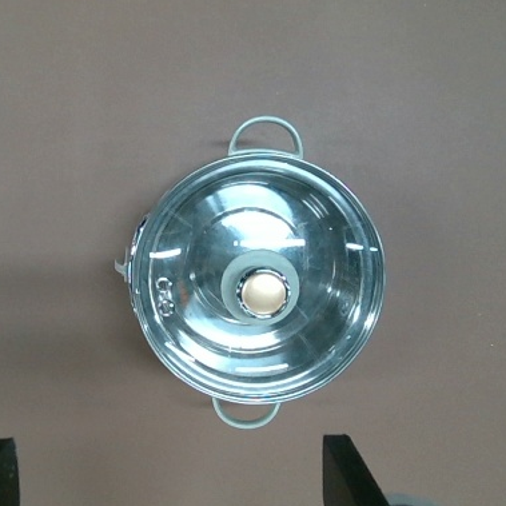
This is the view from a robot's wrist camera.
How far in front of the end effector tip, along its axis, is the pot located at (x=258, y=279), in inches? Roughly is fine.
11 inches
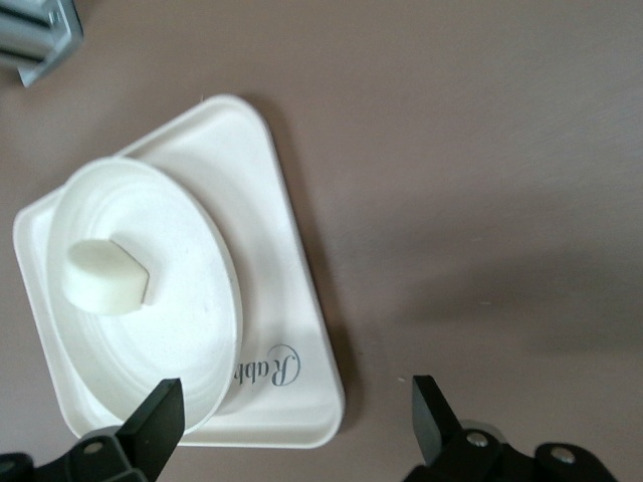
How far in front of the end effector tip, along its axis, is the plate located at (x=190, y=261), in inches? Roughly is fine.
4 inches
